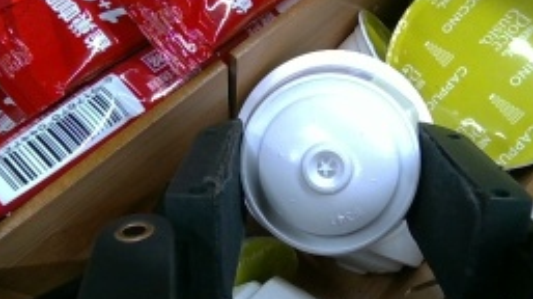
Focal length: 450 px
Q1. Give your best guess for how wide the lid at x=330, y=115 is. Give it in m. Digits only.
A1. 0.036

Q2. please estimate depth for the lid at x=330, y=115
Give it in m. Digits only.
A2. 0.089

